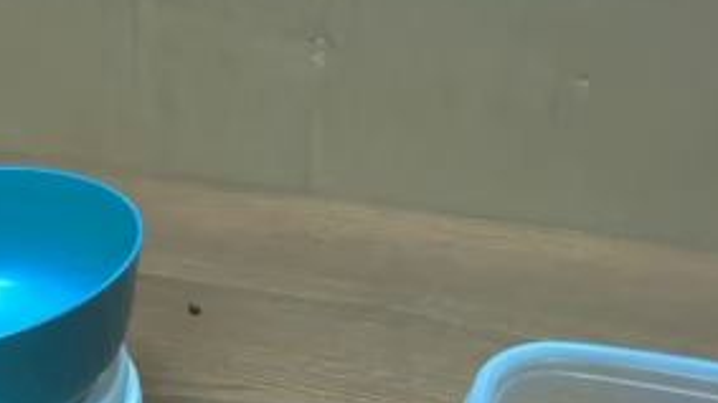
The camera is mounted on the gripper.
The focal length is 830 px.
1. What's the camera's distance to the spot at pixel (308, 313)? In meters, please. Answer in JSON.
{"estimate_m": 0.491}
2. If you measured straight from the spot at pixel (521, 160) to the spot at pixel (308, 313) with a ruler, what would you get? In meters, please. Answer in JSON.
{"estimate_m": 0.211}
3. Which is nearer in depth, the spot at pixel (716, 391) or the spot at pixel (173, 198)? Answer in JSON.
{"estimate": "spot at pixel (716, 391)"}
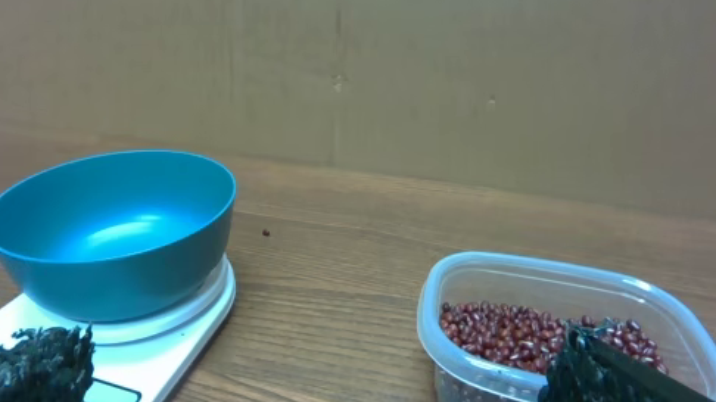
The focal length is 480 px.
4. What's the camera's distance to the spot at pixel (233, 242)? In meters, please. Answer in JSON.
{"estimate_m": 0.469}
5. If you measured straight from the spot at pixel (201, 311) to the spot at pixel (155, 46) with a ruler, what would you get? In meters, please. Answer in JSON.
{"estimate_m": 0.454}
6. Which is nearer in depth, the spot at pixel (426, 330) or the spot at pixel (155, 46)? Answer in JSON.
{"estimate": "spot at pixel (426, 330)"}
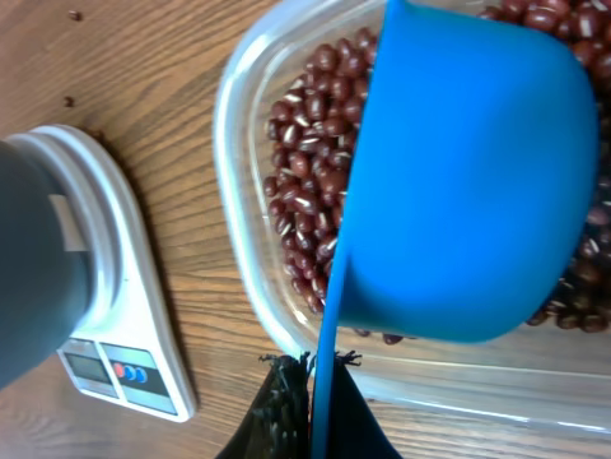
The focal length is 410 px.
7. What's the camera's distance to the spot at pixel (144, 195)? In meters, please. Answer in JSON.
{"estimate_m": 0.277}
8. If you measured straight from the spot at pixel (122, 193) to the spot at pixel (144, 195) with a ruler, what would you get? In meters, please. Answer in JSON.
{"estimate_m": 0.015}
